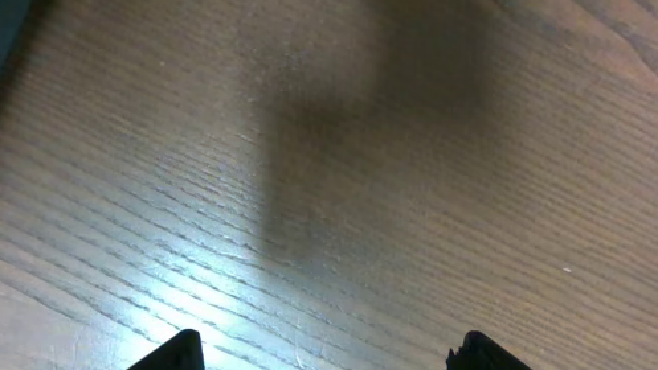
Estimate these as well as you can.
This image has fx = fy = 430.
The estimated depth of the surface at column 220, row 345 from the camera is 17 cm.
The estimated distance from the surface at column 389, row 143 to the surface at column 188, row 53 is 9 cm.
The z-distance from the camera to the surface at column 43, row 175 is 16 cm.
